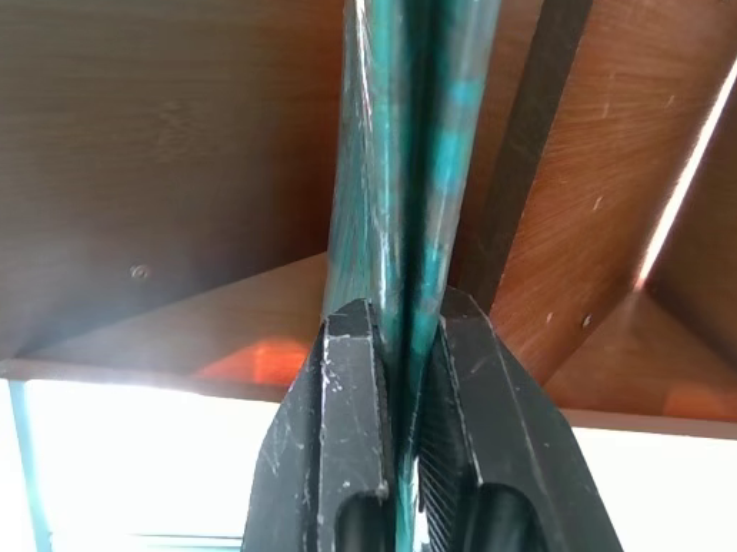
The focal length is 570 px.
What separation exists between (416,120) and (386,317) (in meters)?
0.026

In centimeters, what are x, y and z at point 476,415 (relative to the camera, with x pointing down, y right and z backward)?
(1.7, 1.3, -6.8)

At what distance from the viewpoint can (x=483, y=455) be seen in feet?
0.211

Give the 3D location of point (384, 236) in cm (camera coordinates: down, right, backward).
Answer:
(-0.5, 0.2, -7.4)

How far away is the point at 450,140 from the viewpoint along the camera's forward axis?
68mm

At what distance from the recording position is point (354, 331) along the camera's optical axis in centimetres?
7.6

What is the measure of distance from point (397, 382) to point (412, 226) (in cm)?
2.2

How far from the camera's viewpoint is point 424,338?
0.078 meters

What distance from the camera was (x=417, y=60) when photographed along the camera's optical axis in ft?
0.222

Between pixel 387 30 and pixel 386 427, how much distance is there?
47 millimetres

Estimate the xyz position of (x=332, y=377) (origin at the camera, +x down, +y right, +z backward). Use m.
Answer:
(0.013, -0.005, -0.071)

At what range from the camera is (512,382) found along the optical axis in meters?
0.071

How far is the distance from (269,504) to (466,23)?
5.8 cm

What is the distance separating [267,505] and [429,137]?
0.047 meters

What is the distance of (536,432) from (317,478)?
0.026 metres

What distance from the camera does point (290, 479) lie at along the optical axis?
0.062 metres

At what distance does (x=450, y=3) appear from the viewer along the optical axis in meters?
0.064

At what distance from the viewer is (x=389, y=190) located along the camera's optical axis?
0.237 feet
